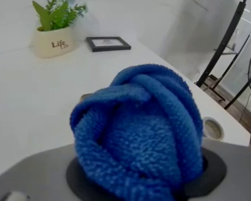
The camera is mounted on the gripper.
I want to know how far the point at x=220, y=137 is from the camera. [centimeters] About 18.5 centimeters
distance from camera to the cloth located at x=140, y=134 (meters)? About 0.064 meters
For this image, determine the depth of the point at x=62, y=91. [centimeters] About 21.5 centimeters
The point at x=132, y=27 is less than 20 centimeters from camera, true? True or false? False
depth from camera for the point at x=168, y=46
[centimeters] About 62.9 centimeters
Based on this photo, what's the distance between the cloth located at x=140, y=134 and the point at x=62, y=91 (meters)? About 0.210 meters
